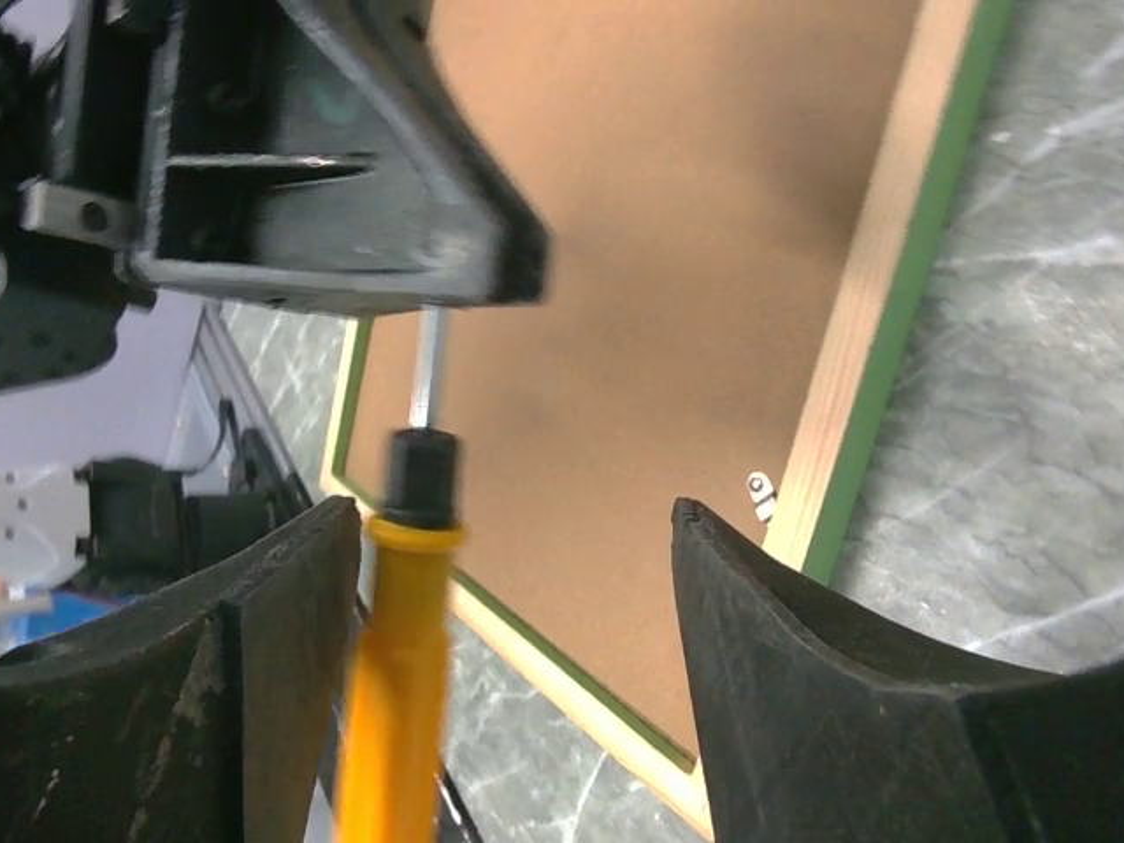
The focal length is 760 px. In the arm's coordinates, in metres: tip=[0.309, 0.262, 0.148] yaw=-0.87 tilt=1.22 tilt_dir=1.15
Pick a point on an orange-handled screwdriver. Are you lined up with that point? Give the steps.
Orange-handled screwdriver: pixel (401, 668)
Spot straight below the gripper: (513, 513)
Gap right in the image ≈ -0.002 m
Gap up in the image ≈ -0.027 m
Image right, in the arm's axes = (cos(yaw), sin(yaw)) = (cos(-0.87), sin(-0.87)) = (0.645, -0.764)
Image up, in the arm's axes = (-sin(yaw), cos(yaw)) = (0.764, 0.645)
Move = gap right × image right + gap up × image up = -0.002 × (0.645, -0.764) + (-0.027) × (0.764, 0.645) = (-0.022, -0.016) m
Target = tip + move = (0.309, 0.262) + (-0.022, -0.016) = (0.287, 0.246) m
Distance to move = √((-0.022)² + (-0.016)²) = 0.027 m
Lined up (within 0.02 m)? 0.027 ≥ 0.02, so no
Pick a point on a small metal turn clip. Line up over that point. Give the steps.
Small metal turn clip: pixel (757, 490)
Spot straight below the gripper: (513, 513)
Gap right in the image ≈ -0.032 m (measured in the arm's xy plane; from this camera angle, the point appears right of the landing spot)
Gap up in the image ≈ 0.009 m
Image right, in the arm's axes = (cos(yaw), sin(yaw)) = (cos(-0.87), sin(-0.87)) = (0.645, -0.764)
Image up, in the arm's axes = (-sin(yaw), cos(yaw)) = (0.764, 0.645)
Move = gap right × image right + gap up × image up = -0.032 × (0.645, -0.764) + 0.009 × (0.764, 0.645) = (-0.014, 0.030) m
Target = tip + move = (0.309, 0.262) + (-0.014, 0.030) = (0.295, 0.292) m
Distance to move = √((-0.014)² + 0.030²) = 0.033 m
Lined up before the move (within 0.02 m)? 0.033 ≥ 0.02, so no
